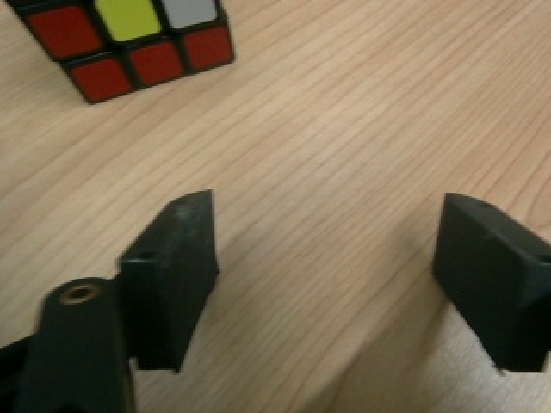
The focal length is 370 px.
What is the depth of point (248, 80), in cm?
13.5
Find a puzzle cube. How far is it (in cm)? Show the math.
Position in the image: (126, 45)
Edges: (47, 51), (233, 51)
Size in pixels = 233 - 47 = 186 px
Actual size ≈ 5.8 cm
Distance = focal length * actual size / size in pixels = 370 * 5.8 / 186 = 11.5 cm
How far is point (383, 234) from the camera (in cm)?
10.8
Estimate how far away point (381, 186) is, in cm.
11.5
